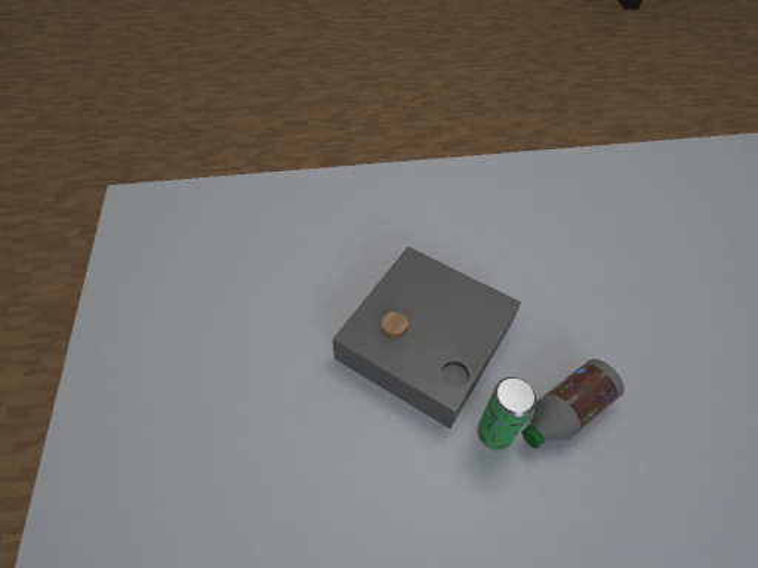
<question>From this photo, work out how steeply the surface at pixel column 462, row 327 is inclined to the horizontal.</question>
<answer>0°</answer>
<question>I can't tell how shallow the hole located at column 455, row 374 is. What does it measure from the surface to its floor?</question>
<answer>1.1 centimeters</answer>
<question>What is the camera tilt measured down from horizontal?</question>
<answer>54°</answer>
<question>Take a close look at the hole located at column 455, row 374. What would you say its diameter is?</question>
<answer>4.0 centimeters</answer>
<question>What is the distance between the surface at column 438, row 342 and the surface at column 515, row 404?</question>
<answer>16.6 centimeters</answer>
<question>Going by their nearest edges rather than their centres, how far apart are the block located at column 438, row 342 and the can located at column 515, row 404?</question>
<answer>3.1 centimeters</answer>
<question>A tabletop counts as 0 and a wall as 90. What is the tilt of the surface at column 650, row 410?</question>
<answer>0°</answer>
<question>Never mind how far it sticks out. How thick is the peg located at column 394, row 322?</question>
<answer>3.9 centimeters</answer>
